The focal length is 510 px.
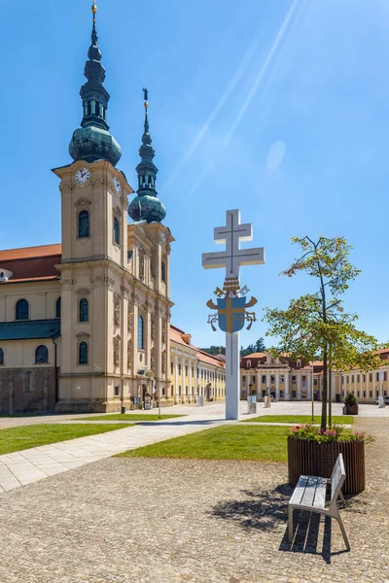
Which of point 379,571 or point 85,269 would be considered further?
point 85,269

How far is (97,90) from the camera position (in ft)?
154

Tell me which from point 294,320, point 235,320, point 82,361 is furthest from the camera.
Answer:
point 82,361

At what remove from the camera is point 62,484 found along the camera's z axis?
10.5 m

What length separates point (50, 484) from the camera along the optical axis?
1053 cm

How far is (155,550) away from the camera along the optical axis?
20.5ft

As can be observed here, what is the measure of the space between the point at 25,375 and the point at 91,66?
28.8 metres

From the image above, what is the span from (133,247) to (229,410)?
2376 cm

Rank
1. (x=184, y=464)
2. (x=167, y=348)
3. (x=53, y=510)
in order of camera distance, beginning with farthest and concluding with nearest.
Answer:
(x=167, y=348)
(x=184, y=464)
(x=53, y=510)

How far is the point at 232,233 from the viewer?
33125 millimetres

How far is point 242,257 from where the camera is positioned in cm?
3259

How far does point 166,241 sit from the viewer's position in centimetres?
6081

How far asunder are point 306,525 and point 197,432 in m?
14.3

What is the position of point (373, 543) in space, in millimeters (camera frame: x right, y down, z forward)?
(2280, 3207, 6488)

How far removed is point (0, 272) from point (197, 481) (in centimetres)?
4279

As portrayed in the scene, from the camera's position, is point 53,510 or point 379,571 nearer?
point 379,571

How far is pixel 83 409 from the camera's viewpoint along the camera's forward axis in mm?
40719

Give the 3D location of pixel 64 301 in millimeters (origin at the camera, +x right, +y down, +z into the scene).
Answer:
(-10885, 856, 42812)

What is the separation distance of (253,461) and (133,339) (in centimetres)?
3659

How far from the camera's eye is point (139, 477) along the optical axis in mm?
11078

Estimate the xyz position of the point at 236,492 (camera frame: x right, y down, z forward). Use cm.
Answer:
(79, 375, 954)

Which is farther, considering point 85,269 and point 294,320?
point 85,269

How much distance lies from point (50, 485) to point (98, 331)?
31.6 meters
